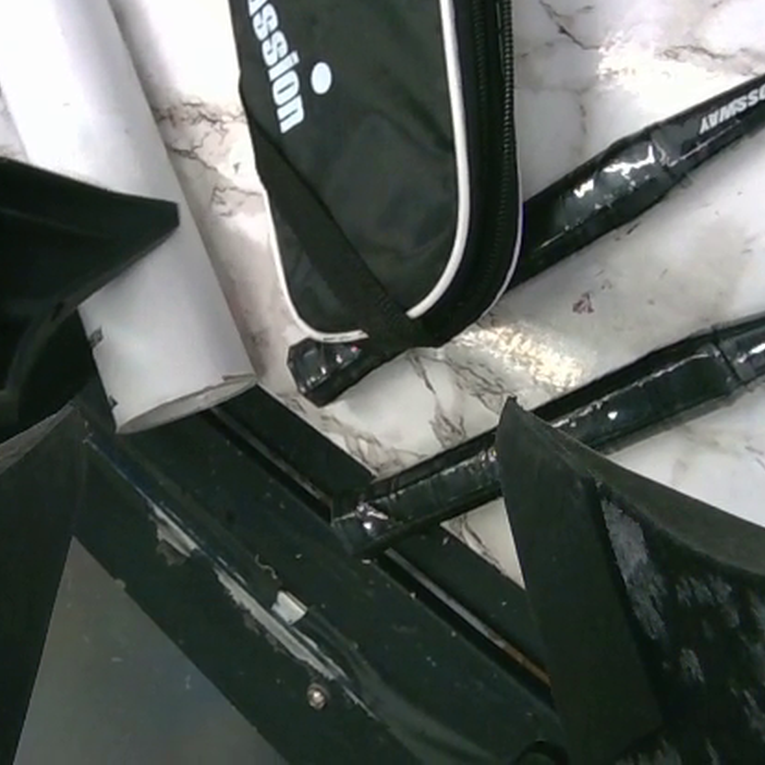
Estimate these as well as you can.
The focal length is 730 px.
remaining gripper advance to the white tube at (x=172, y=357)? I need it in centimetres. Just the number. 10.4
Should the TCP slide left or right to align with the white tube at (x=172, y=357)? left
